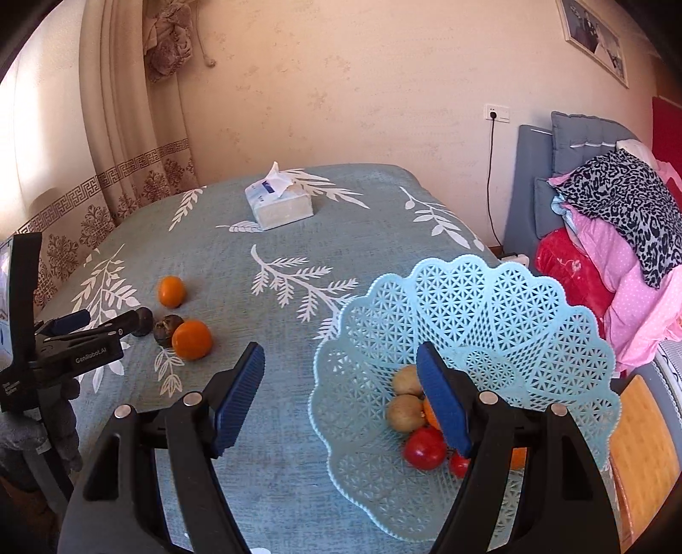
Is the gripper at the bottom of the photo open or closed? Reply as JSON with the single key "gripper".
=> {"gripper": "open"}
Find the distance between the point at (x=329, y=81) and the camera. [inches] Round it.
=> 36
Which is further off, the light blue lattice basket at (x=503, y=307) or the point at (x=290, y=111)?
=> point at (x=290, y=111)
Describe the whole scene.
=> A table covered with a leaf-print cloth holds a light blue lattice basket with fruit and tomatoes in it, some loose fruit and a box of tissues. A black gripper with blue pads reaches in from the bottom, and another gripper is visible at the left. Behind the table are a curtain, a pale wall and a pile of clothes on the right.
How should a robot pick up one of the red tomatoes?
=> Gently, without squeezing hard
